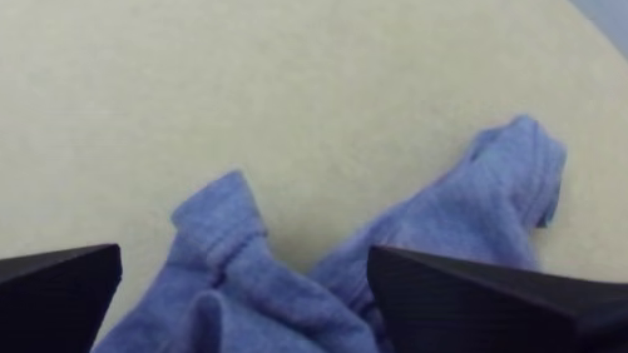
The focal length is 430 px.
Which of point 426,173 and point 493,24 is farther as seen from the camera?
point 493,24

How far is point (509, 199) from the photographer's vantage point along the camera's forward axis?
0.13 meters

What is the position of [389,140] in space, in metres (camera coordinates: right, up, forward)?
(0.033, 0.015, 0.185)

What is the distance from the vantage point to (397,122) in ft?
0.62

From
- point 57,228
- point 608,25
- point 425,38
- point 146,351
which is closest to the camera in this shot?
point 146,351

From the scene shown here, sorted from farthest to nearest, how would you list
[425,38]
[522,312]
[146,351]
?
[425,38] > [146,351] > [522,312]

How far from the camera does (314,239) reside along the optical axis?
166 mm

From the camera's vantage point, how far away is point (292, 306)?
0.11 m

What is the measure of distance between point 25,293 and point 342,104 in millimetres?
150

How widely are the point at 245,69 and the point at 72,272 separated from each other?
0.423 ft

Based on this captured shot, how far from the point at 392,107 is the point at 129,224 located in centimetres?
12.3

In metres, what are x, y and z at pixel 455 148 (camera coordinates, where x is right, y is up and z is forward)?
(0.065, 0.012, 0.190)

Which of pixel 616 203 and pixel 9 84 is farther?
pixel 616 203

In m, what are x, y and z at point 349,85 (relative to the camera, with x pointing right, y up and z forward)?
(0.016, 0.040, 0.190)

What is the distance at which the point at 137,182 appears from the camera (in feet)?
0.53

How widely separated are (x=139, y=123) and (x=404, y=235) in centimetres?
11.4

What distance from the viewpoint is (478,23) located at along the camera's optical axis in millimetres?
218

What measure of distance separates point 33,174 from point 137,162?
47mm

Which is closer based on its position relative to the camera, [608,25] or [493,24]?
[493,24]

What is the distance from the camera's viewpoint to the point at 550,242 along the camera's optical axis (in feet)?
0.61

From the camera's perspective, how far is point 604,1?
0.32m

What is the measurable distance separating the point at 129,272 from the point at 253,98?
88mm

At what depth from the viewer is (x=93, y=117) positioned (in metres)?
0.17
